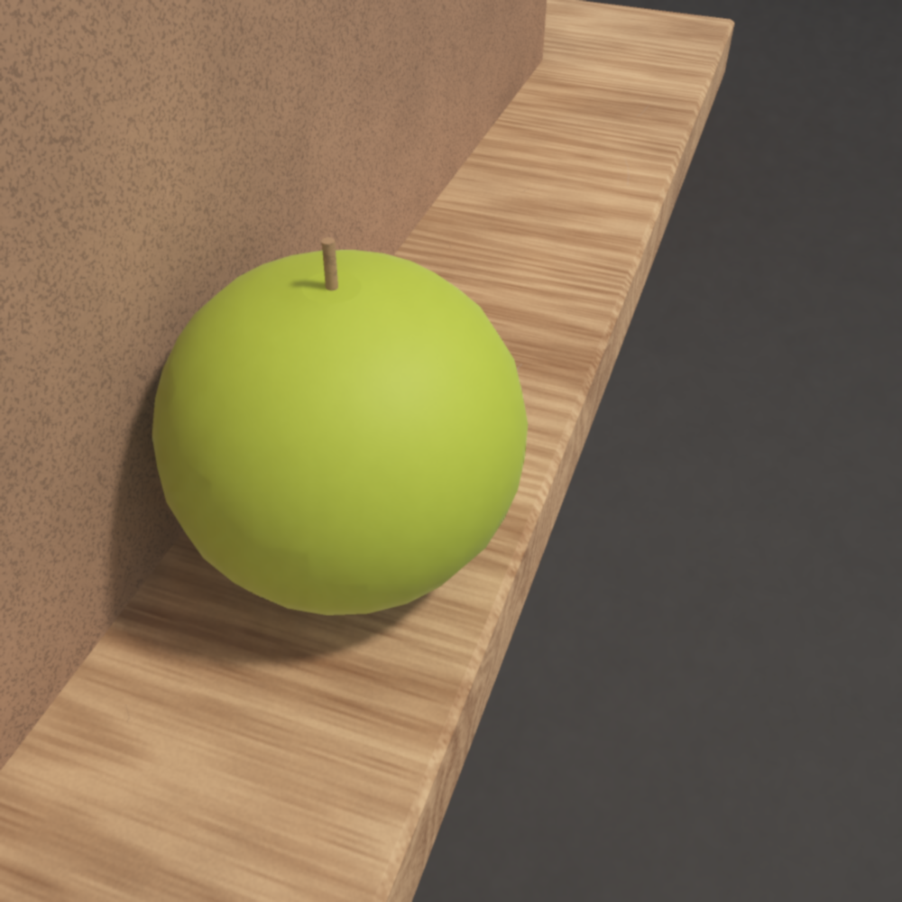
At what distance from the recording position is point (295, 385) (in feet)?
0.581

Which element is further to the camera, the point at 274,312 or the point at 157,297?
the point at 157,297

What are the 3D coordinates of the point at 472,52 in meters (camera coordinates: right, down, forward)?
(0.008, -0.149, 0.368)

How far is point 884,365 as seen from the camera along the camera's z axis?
1.460 meters

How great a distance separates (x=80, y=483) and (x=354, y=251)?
0.074m

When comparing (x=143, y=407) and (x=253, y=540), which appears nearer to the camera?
(x=253, y=540)

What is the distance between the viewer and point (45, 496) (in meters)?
0.187

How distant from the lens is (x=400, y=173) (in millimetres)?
326

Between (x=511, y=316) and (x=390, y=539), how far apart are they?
14.6 centimetres

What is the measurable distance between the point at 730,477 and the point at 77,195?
46.68 inches

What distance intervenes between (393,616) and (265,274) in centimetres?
8.1

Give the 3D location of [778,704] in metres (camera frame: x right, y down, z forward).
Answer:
(0.342, 0.265, 1.025)

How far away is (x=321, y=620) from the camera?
22.3 cm

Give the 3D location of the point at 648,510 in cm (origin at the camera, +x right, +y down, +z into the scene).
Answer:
(24.7, 7.5, 123.1)

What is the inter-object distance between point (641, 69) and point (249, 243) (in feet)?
0.967

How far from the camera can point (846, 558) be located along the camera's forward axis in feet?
3.858

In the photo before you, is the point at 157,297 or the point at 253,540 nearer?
the point at 253,540

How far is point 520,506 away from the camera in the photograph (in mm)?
250

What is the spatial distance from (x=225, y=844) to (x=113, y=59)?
0.145m

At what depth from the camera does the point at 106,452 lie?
0.203m

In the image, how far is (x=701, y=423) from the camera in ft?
4.453
